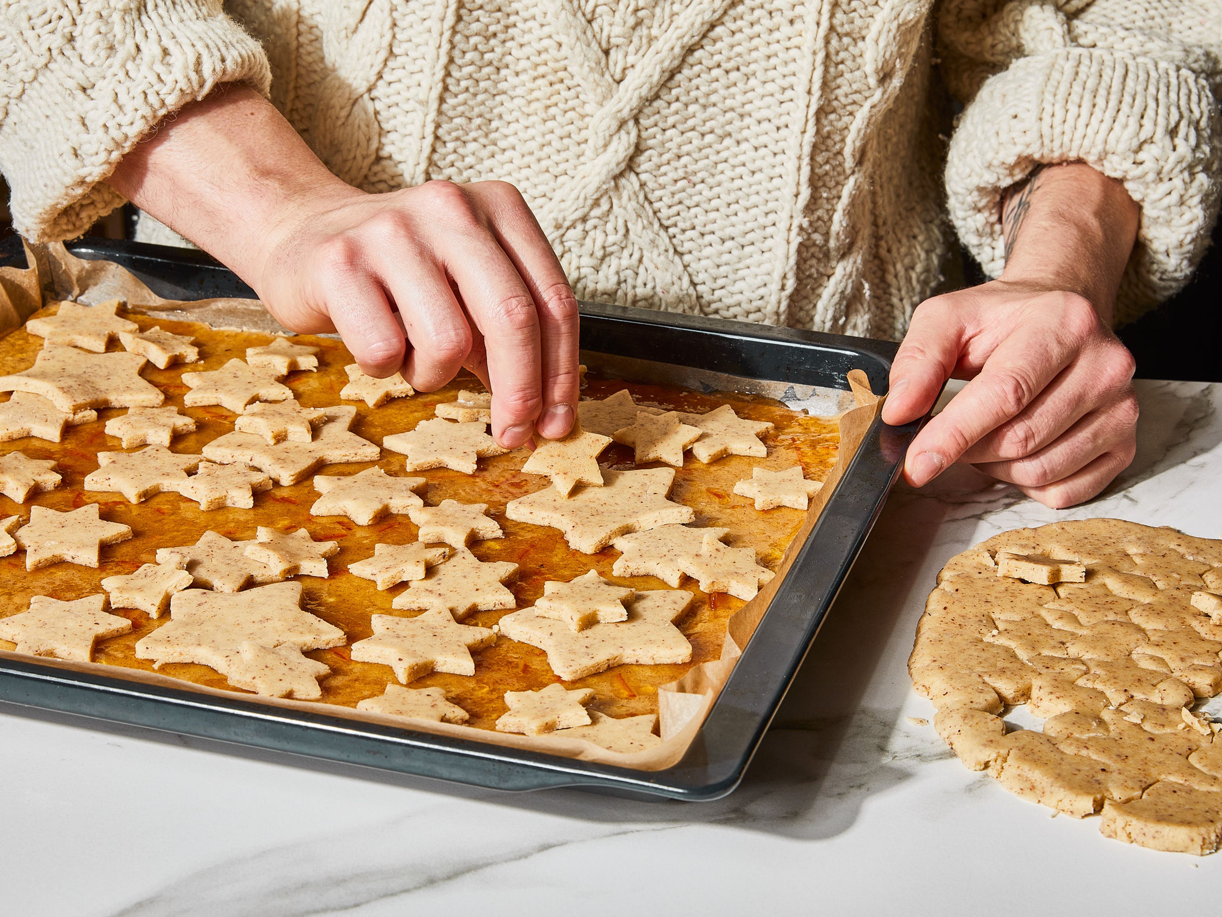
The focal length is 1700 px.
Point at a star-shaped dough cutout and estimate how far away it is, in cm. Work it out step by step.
Pixel: (607, 638)
Opposite edges: (502, 634), (678, 629)
Size in the image = √((678 − 502)² + (634 − 629)²) = 176 px
True size ≈ 6.7 cm
Depth = focal length × true size ÷ size in the image = 1700 × 6.7 ÷ 176 = 64.7 cm
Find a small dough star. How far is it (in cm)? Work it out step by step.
Pixel: (422, 644)
Opposite edges: (352, 646), (495, 641)
Size in the image = √((495 − 352)² + (646 − 641)²) = 143 px
True size ≈ 5.4 cm
Depth = focal length × true size ÷ size in the image = 1700 × 5.4 ÷ 143 = 64.2 cm
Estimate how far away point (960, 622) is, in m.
0.658
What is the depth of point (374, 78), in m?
0.862
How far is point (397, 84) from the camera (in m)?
0.863
